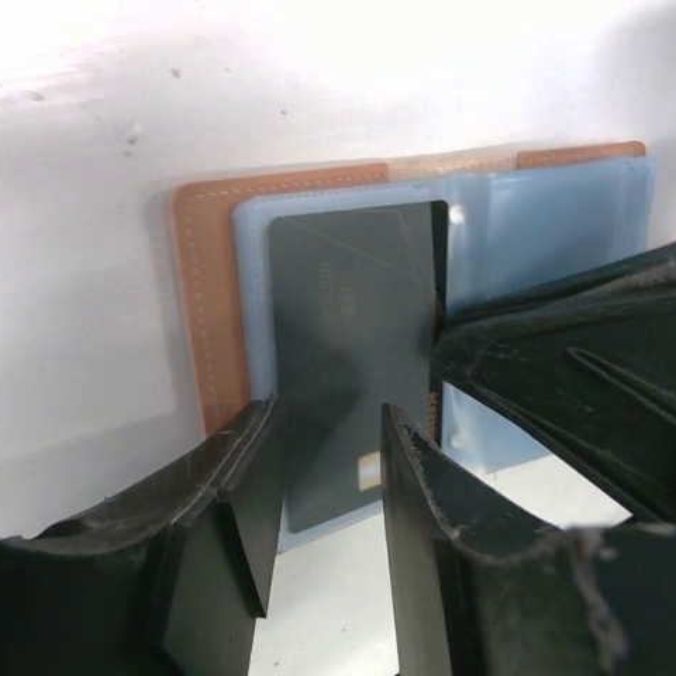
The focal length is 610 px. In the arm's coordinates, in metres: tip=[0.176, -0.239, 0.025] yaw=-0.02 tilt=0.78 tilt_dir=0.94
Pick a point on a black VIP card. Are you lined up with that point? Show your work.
Black VIP card: pixel (355, 266)
Going straight down, the gripper lands at: (309, 397)
Error right in the picture ≈ 0.013 m
Error up in the picture ≈ 0.033 m
Picture right, in the arm's axes = (cos(yaw), sin(yaw)) = (cos(-0.02), sin(-0.02)) = (1.000, -0.020)
Picture up, in the arm's axes = (-sin(yaw), cos(yaw)) = (0.020, 1.000)
Move = error right * picture right + error up * picture up = 0.013 * (1.000, -0.020) + 0.033 * (0.020, 1.000) = (0.014, 0.033) m
New position = tip + move = (0.176, -0.239) + (0.014, 0.033) = (0.190, -0.206) m
Length of the move = sqrt(0.014^2 + 0.033^2) = 0.036 m
Lined up (within 0.02 m)? 0.036 >= 0.02, so no
